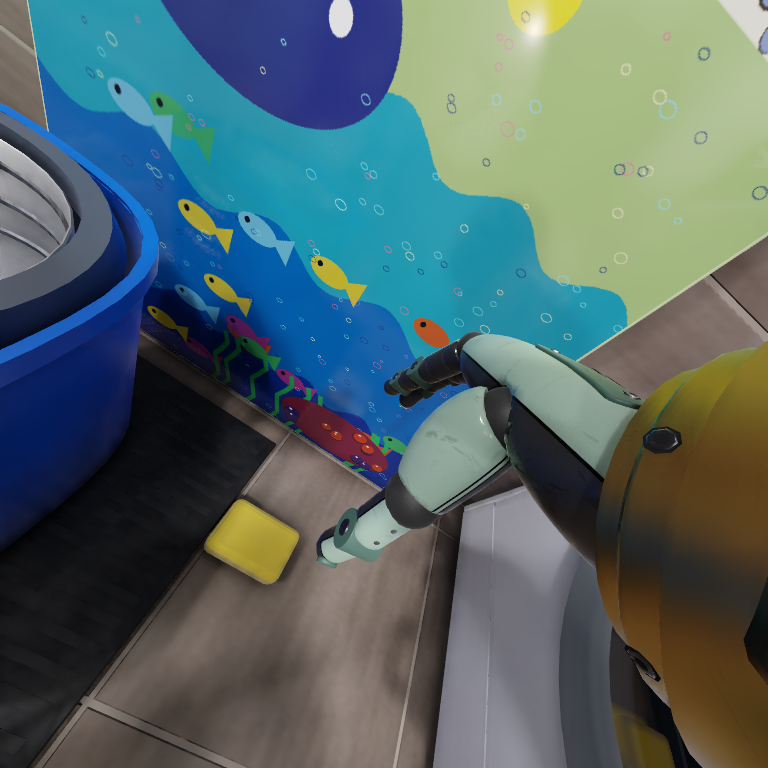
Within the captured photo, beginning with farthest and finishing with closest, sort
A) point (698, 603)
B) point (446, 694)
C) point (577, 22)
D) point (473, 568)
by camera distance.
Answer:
point (473, 568) > point (446, 694) > point (577, 22) > point (698, 603)

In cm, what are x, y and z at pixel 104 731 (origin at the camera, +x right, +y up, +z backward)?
(-25.1, -31.2, -25.5)

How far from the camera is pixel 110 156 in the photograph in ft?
1.016

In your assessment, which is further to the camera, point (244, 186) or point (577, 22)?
point (244, 186)

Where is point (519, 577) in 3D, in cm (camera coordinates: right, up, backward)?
(19.0, -27.1, -39.9)

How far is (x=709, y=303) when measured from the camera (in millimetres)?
272

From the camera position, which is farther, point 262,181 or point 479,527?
point 479,527

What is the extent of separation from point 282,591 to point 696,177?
22.71 inches

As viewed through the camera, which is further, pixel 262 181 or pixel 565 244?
pixel 262 181

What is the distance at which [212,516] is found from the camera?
0.376 m

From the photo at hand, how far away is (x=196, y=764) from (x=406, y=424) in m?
0.397

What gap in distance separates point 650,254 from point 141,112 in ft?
1.582

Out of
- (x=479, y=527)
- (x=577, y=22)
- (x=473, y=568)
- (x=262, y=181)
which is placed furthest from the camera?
(x=479, y=527)

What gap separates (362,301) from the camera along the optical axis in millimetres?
326

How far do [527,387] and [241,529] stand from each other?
1.309 ft

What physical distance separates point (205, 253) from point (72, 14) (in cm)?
19.7

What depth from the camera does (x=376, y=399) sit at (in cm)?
40.5

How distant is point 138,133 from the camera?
0.946 feet

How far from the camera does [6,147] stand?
0.665 feet

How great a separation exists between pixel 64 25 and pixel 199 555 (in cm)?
54.3

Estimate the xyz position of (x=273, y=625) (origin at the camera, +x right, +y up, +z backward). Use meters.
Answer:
(-0.137, -0.299, -0.352)

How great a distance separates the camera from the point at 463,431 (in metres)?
0.075

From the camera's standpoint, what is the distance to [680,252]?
0.747ft
